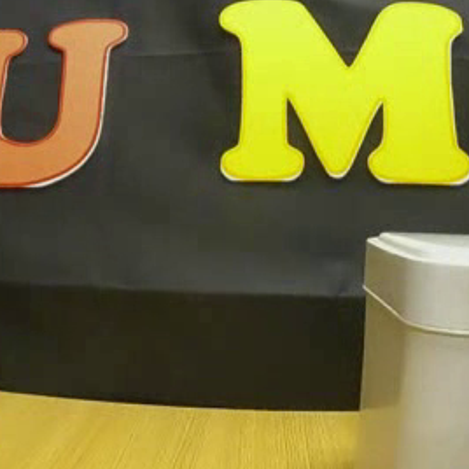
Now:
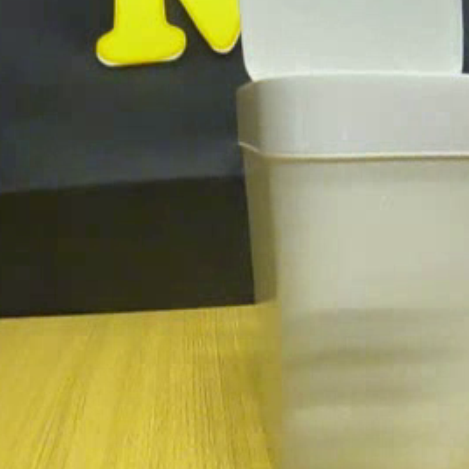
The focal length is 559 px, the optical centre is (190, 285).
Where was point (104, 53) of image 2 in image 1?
[227, 167]
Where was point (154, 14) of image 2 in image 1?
[277, 134]
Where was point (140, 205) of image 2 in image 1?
[248, 312]
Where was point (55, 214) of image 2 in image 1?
[168, 312]
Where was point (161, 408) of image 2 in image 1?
out of view
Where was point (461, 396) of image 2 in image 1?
out of view
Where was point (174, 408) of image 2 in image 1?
out of view
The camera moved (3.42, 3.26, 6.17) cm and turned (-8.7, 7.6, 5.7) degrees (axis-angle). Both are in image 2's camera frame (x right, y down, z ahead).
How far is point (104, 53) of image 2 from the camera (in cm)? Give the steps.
Match in image 1: (227, 167)
Lens distortion: too large to triangulate
Estimated depth ≈ 58.8 cm
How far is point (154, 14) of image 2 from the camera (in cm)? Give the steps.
Match in image 1: (277, 134)
Lens distortion: too large to triangulate
Estimated depth ≈ 57.7 cm
